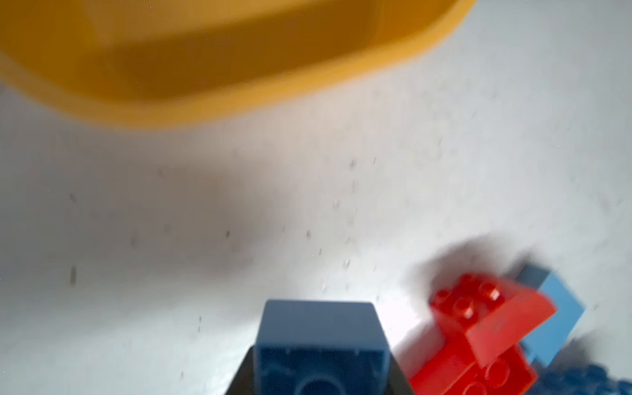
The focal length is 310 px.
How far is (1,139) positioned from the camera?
0.429 ft

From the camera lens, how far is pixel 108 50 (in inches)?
5.23

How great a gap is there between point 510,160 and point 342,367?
16.4 centimetres

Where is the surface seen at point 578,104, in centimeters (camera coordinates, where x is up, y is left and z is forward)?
(5.4, -16.2, 18.8)

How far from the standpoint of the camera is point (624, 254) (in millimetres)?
198

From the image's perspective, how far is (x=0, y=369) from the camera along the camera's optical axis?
135 millimetres

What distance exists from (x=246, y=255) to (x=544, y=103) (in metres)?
0.191

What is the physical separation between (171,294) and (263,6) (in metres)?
0.136

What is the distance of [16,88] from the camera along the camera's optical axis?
0.075 metres

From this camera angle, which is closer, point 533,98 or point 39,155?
point 39,155

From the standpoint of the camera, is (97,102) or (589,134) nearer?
(97,102)

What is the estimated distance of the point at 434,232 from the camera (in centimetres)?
17.1

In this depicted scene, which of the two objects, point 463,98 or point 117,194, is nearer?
point 117,194

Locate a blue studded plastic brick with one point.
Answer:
[319, 371]

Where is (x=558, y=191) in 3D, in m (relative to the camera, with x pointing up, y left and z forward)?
(0.004, -0.147, 0.187)

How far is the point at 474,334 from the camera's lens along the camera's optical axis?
0.468 ft

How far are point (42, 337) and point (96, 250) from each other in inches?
1.59

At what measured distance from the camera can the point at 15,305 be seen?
0.442 ft
